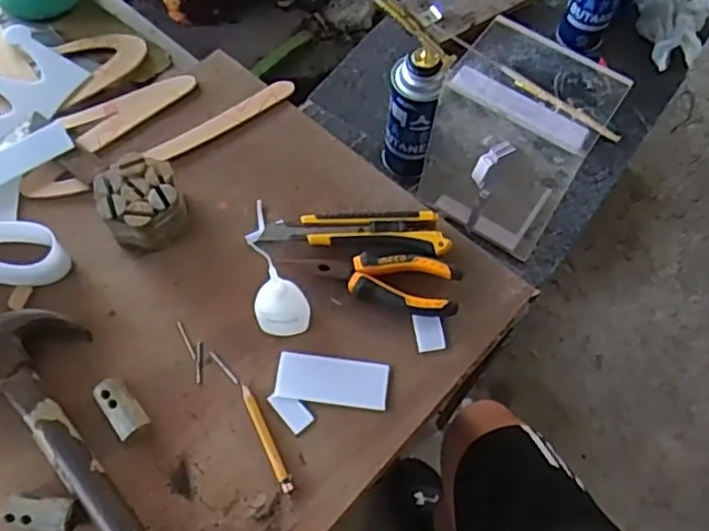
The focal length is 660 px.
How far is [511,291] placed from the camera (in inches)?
23.22

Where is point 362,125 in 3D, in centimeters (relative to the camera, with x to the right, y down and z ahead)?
(1.1, -19.0, 89.4)

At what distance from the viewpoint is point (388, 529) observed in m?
1.173

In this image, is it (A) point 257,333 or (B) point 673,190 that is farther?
(B) point 673,190

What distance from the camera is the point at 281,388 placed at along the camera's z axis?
550 mm

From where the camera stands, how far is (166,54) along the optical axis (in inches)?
28.35

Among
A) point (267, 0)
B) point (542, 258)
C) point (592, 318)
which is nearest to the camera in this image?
point (542, 258)

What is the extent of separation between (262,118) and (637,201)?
43.27 inches

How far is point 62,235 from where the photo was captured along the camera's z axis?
2.010 ft

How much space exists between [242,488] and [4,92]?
1.573 feet

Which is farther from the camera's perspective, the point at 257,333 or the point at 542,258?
the point at 542,258

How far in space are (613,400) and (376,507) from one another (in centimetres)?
52.1

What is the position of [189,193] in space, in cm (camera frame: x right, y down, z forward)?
(-15.7, -6.8, 63.0)

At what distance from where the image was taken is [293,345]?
571 mm

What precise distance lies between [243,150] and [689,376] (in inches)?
43.06

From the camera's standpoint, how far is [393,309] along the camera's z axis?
58.1 centimetres

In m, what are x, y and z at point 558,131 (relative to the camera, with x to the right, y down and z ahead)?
(0.195, -0.128, 0.632)

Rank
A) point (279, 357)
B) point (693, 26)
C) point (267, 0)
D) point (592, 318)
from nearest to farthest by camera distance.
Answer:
point (279, 357) < point (693, 26) < point (592, 318) < point (267, 0)

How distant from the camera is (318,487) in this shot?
0.520m

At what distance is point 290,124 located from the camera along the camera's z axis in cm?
65.6

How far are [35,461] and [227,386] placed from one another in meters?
0.160

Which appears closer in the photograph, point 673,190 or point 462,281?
point 462,281

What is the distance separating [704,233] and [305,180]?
1149 mm
